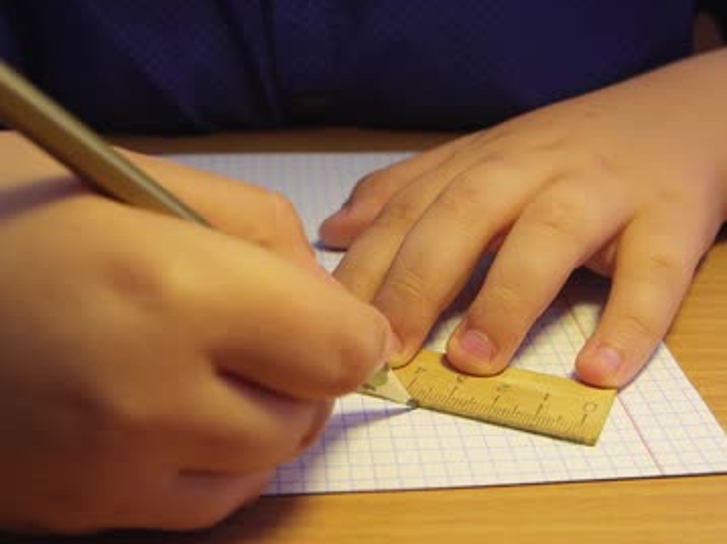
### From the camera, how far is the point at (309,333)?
around 25.3 cm

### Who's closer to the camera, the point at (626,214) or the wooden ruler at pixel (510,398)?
the wooden ruler at pixel (510,398)

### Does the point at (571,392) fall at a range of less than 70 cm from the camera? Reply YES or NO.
YES

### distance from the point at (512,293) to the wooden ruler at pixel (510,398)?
around 3.2 cm

